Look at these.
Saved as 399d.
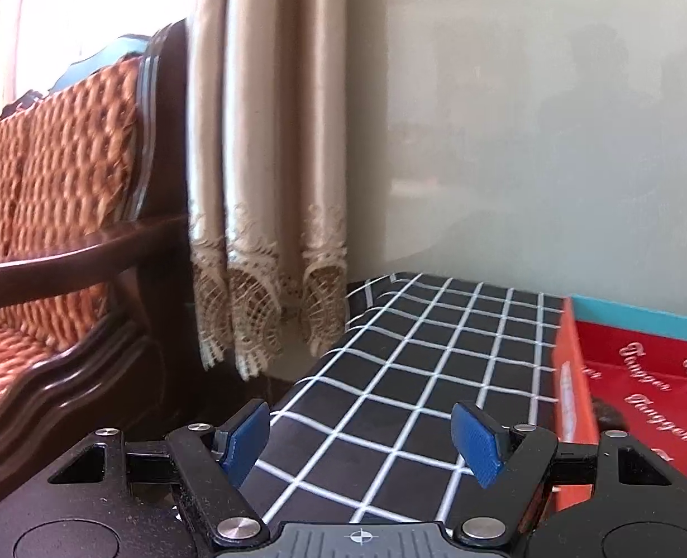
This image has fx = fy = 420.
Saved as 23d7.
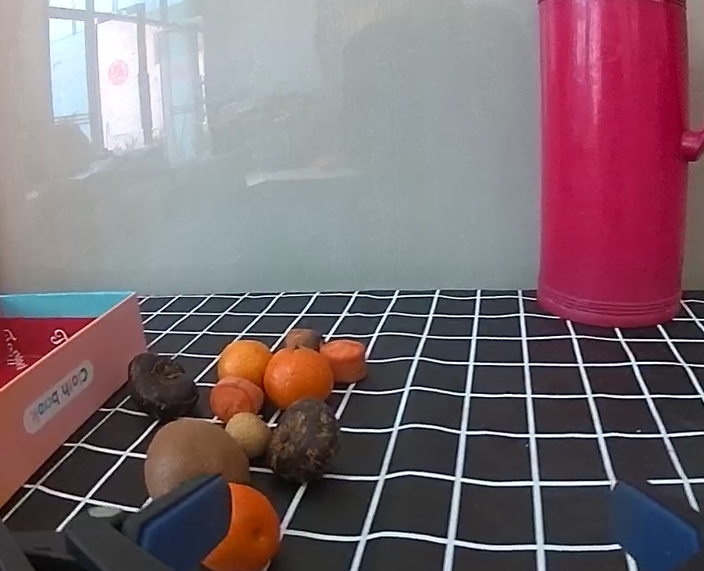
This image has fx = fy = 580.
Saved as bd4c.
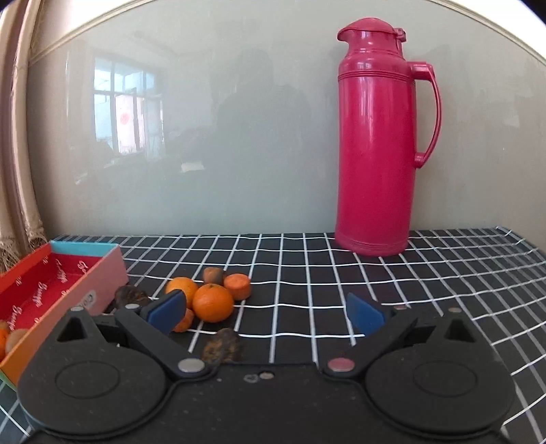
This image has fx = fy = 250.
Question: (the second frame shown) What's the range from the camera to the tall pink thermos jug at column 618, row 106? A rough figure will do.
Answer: The tall pink thermos jug at column 618, row 106 sits about 0.40 m away.

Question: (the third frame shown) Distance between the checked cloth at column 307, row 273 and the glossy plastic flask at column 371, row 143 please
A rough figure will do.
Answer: Estimated: 0.21 m.

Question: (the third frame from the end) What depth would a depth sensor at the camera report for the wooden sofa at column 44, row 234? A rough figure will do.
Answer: Depth: 0.65 m.

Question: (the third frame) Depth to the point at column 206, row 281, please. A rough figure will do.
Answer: Estimated at 0.29 m.

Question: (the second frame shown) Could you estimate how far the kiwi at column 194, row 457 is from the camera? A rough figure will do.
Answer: Somewhere near 0.25 m.

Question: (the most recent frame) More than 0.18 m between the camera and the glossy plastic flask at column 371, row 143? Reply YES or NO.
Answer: YES

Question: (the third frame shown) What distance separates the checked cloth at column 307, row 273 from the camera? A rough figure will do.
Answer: I'd say 0.34 m.

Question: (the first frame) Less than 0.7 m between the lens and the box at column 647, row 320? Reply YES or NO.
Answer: YES

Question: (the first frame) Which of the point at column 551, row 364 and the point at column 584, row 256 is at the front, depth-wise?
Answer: The point at column 551, row 364 is nearer the lens.

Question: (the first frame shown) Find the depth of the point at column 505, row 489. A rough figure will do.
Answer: That's 0.07 m.

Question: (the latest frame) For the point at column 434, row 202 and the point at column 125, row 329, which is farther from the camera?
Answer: Farther: the point at column 434, row 202

